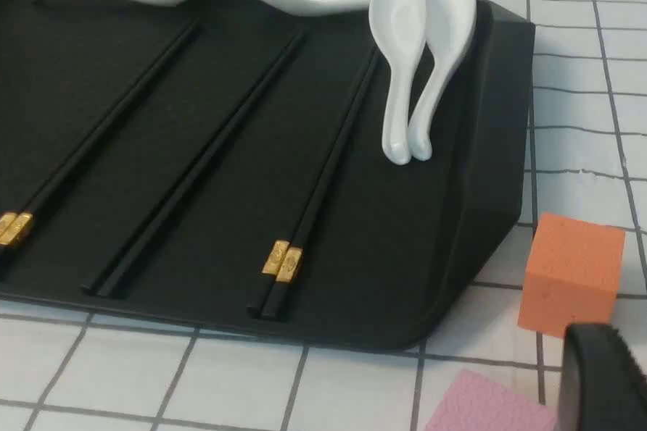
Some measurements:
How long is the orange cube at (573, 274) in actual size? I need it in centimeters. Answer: 4.8
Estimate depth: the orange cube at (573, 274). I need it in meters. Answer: 0.253
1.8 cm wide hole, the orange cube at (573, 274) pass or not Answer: Nope.
